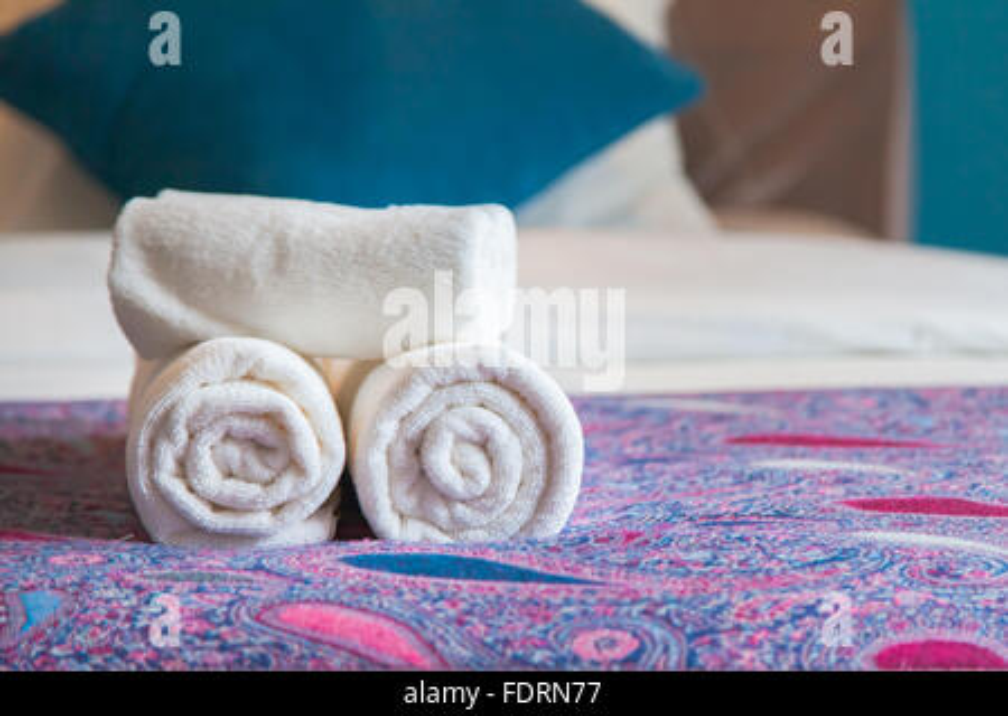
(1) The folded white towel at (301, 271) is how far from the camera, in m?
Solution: Approx. 1.095 m.
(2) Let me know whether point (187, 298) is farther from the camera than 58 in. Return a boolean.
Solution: False
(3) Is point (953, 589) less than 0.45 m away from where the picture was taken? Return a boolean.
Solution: False
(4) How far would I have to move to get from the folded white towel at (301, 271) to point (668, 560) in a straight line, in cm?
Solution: Approx. 24.6 cm.
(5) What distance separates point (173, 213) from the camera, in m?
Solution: Approx. 1.126 m.
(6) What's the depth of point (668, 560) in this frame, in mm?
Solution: Approx. 1025 mm.
